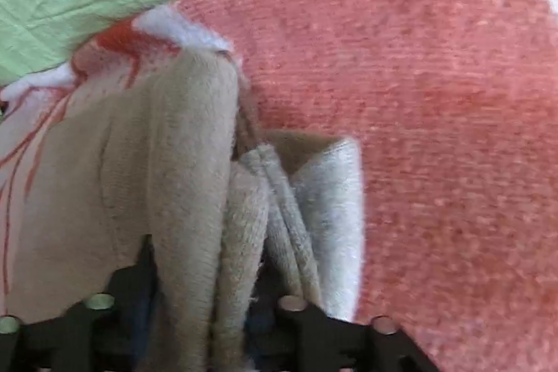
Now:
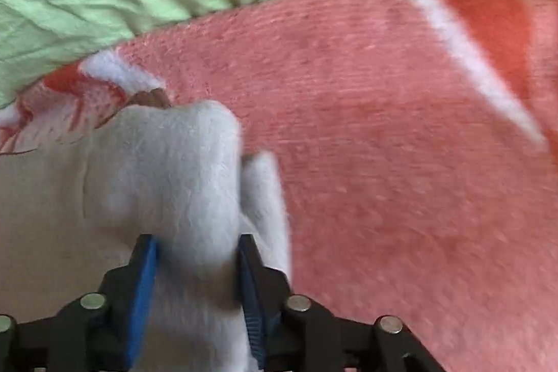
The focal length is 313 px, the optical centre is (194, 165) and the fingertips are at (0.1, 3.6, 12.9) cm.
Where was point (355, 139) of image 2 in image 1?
[459, 138]
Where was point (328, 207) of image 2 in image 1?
[419, 223]
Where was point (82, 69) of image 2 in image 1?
[136, 26]
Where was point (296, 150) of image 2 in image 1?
[388, 141]
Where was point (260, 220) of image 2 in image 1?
[328, 230]
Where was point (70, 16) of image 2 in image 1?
out of view
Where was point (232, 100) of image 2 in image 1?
[312, 69]
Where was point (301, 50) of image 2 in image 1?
[402, 15]
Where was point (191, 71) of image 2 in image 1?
[264, 32]
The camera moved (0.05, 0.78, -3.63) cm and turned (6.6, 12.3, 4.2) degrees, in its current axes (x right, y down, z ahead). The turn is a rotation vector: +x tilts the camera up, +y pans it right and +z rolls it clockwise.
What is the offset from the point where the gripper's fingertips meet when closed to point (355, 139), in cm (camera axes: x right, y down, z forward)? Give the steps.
Same point in image 1: (459, 138)
Lens distortion: too large to triangulate
Depth by eye ~ 15.6 cm
Right of the camera ~ 8.9 cm
Down from the camera ~ -1.4 cm
From the fingertips = (right, down, depth) - fingertips = (8.9, -1.4, 15.6) - (0.1, 3.6, 12.9) = (8.8, -5.0, 2.7) cm
Between the fingers? no
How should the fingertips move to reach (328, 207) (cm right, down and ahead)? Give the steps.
Same point in image 1: (419, 223)
Lens distortion: too large to triangulate
Depth by eye ~ 14.8 cm
Right of the camera ~ 6.8 cm
Down from the camera ~ 2.2 cm
From the fingertips = (right, down, depth) - fingertips = (6.8, 2.2, 14.8) - (0.1, 3.6, 12.9) = (6.7, -1.4, 1.9) cm
Between the fingers? no
